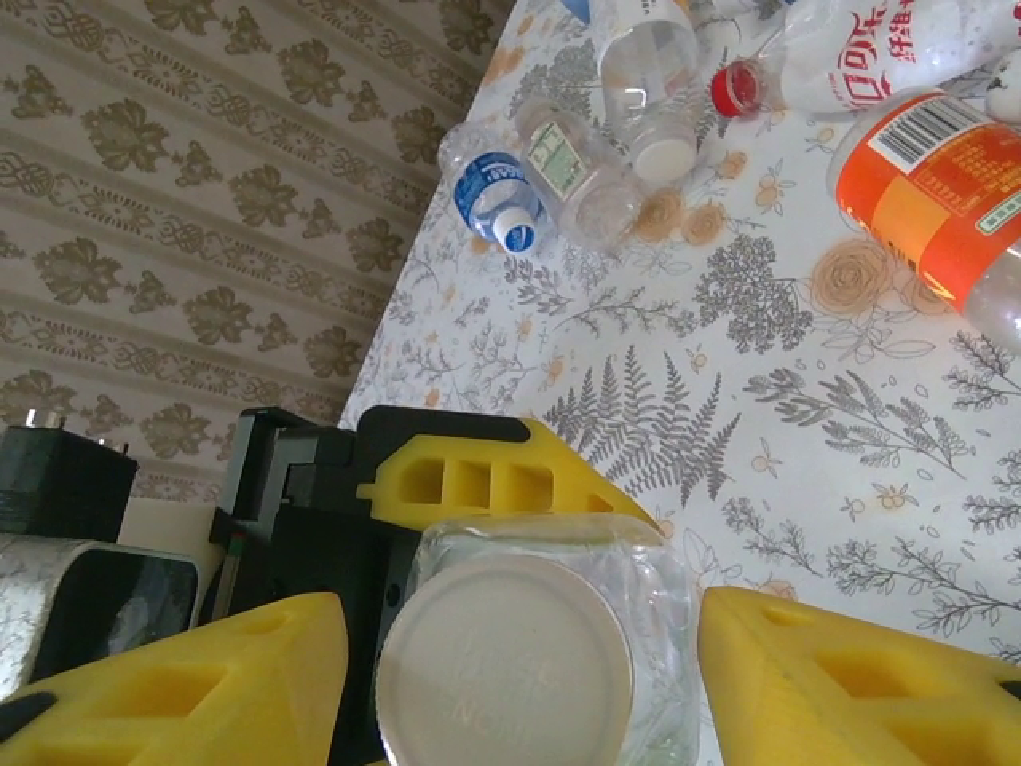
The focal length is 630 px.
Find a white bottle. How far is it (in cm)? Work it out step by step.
Location: (646, 47)
Endpoints: (605, 96), (693, 81)
Span in pixels = sqrt((693 - 605)^2 + (96 - 81)^2) = 89 px
Actual span: about 5.7 cm
Depth = focal length * actual span / span in pixels = 630 * 5.7 / 89 = 40.3 cm
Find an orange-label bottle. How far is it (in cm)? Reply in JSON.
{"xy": [930, 179], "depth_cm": 23.1}
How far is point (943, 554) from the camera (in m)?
0.249
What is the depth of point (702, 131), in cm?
41.2
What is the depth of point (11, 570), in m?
0.081
